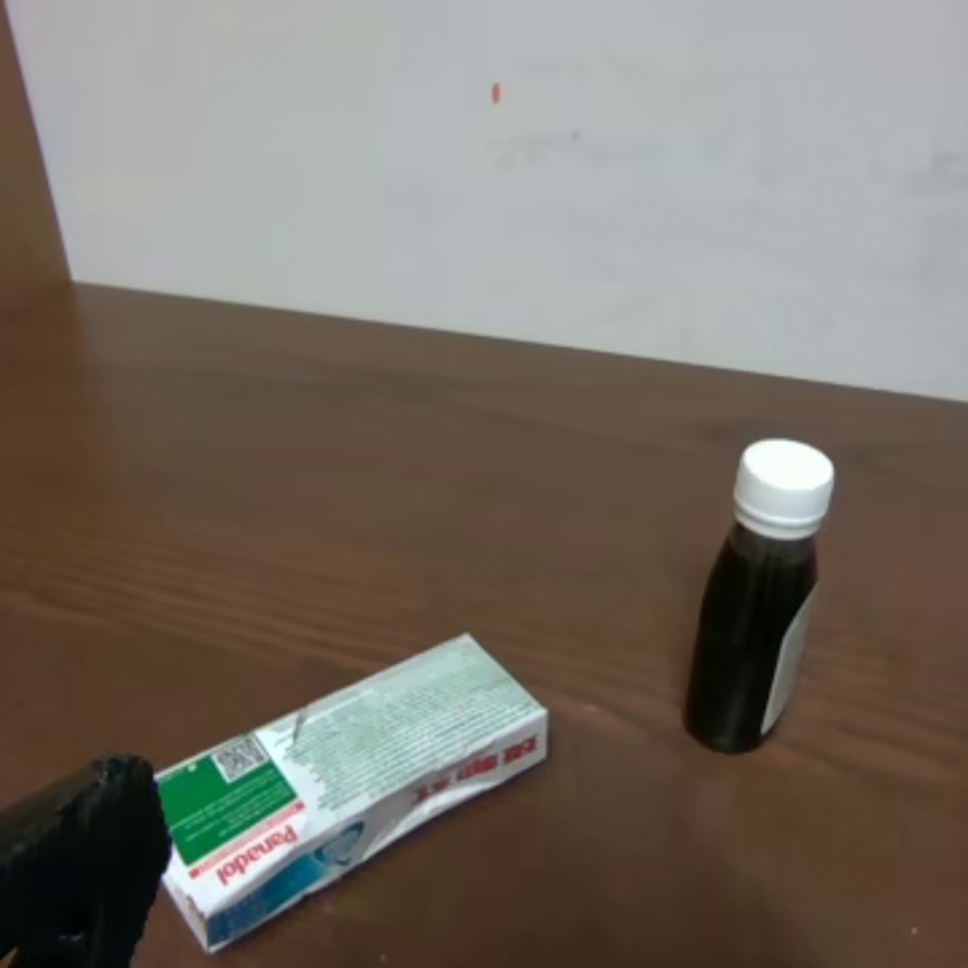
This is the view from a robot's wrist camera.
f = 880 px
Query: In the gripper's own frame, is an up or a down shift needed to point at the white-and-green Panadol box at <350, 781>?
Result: The gripper should go down.
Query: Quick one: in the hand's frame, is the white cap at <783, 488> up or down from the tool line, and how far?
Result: It's 46 mm down in the gripper's frame.
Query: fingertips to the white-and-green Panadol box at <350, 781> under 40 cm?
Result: Yes.
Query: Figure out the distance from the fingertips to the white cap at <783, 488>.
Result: 188 mm from the fingertips.
